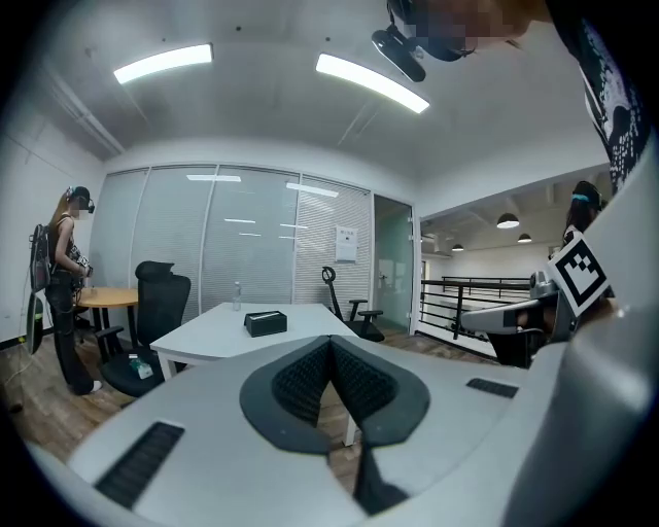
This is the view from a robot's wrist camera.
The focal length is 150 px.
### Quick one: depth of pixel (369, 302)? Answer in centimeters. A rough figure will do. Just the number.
211

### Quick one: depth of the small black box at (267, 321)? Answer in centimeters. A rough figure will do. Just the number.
75

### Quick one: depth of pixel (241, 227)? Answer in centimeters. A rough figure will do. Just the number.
166

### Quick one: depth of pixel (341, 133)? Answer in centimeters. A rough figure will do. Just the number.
214

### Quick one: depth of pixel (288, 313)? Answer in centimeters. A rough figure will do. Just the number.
120

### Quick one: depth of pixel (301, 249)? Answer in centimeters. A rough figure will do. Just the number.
187

